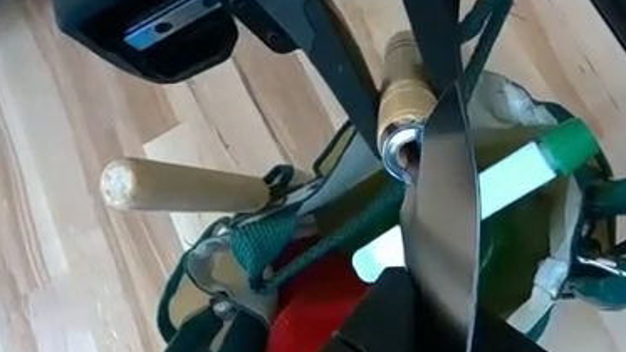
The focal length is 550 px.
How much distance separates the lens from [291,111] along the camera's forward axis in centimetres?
38.5

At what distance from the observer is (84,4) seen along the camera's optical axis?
0.178 metres

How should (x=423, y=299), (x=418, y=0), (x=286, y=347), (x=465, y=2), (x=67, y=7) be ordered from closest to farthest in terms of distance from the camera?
(x=423, y=299) → (x=418, y=0) → (x=67, y=7) → (x=286, y=347) → (x=465, y=2)

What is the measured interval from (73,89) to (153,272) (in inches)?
6.43

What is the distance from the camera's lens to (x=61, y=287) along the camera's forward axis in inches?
16.09

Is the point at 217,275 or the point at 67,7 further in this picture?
the point at 217,275

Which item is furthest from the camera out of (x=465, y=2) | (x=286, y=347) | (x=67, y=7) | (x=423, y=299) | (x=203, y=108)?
(x=203, y=108)

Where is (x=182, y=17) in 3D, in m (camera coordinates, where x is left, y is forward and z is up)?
(0.045, 0.198, 0.055)

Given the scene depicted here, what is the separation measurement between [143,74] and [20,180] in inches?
11.08

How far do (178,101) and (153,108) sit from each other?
21 mm

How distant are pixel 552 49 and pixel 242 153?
218mm

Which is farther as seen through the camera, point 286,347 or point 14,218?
point 14,218

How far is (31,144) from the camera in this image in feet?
1.458

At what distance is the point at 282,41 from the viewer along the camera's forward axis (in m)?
0.201

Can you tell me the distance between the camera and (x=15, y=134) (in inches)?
17.75

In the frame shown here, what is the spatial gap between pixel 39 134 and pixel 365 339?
0.434 metres

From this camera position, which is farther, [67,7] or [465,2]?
[465,2]

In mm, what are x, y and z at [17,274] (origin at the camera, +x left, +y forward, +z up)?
(221, 422, -74)

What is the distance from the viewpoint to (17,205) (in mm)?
436

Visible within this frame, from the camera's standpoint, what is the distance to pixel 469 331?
0.235ft

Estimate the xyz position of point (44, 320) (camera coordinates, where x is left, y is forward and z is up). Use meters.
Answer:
(0.195, 0.407, -0.106)

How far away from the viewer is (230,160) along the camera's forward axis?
0.390 m

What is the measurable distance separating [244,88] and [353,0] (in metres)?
0.099
